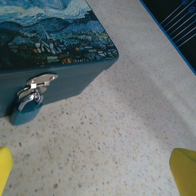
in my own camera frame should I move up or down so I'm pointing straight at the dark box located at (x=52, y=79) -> up
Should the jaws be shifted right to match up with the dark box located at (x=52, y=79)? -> no
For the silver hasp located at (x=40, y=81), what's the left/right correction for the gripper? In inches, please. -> left 1.4 inches
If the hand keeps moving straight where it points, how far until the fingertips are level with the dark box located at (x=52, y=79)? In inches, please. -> 1.6 inches
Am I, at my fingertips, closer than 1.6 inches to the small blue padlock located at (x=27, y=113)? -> no
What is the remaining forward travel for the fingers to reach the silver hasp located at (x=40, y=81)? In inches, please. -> 1.3 inches
